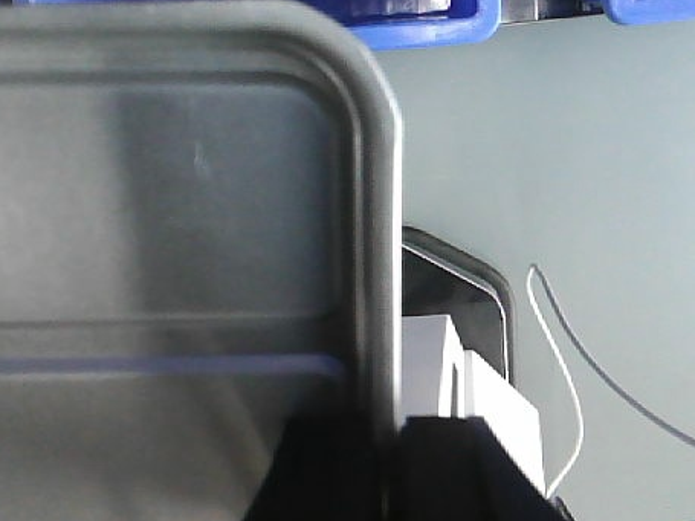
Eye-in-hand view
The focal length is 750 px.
3D dist the spot at pixel (106,6) to the spot at pixel (159,197): 1.1 in.
3D dist the spot at pixel (237,67) to the spot at pixel (352,376): 2.0 in.
3D dist the spot at pixel (295,410) to the spot at pixel (310,306): 0.7 in.
nearest to cam (the spot at pixel (668,482)|the spot at pixel (295,410)): The spot at pixel (295,410).
the spot at pixel (310,306) z distance from camera: 4.3 in.
the spot at pixel (106,6) camera distance: 4.2 in.
